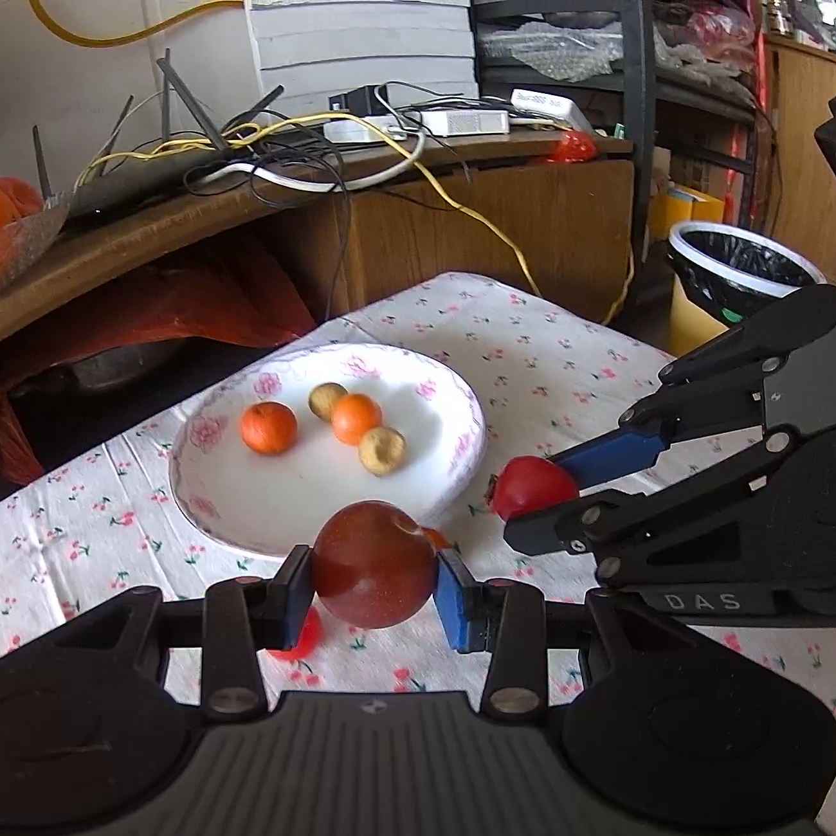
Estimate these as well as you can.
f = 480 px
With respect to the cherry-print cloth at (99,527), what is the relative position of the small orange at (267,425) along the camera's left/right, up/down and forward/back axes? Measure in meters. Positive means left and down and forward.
[-0.108, -0.063, 0.017]
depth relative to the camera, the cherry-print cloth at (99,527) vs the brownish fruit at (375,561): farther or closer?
farther
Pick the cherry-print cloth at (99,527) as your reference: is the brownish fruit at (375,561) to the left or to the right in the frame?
right
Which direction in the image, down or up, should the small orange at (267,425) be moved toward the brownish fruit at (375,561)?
down
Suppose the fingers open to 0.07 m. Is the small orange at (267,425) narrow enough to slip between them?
yep
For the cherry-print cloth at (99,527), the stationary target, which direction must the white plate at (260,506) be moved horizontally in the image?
left
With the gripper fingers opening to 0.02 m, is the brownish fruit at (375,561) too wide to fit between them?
yep
